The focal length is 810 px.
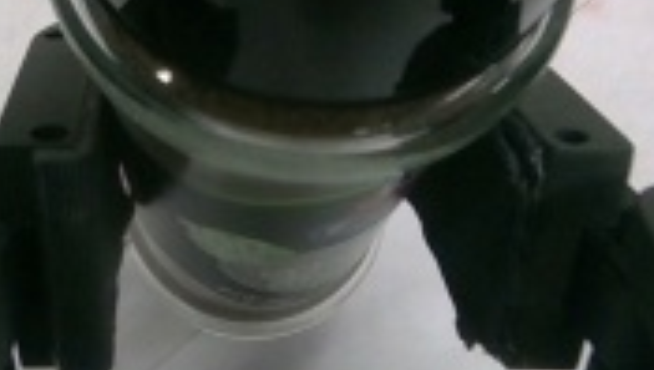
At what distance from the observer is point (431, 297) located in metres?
0.153

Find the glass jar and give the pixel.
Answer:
(304, 61)

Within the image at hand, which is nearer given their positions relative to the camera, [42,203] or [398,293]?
[42,203]

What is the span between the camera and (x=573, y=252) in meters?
0.086

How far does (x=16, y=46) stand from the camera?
0.153m

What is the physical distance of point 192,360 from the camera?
0.141m

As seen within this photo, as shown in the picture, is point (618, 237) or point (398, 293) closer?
point (618, 237)

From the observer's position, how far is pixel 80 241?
7.9 cm

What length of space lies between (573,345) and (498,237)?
0.047ft

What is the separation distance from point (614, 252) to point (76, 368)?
56 millimetres

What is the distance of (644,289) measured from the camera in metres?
0.077

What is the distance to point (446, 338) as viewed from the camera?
5.96 inches

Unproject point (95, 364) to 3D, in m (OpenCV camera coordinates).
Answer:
(-0.025, 0.019, 0.085)

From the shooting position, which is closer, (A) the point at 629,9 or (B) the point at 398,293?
(B) the point at 398,293

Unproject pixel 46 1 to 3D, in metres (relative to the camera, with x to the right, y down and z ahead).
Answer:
(-0.057, -0.037, 0.158)

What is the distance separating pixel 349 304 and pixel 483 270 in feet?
0.197

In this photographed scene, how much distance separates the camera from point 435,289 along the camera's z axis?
0.505 feet
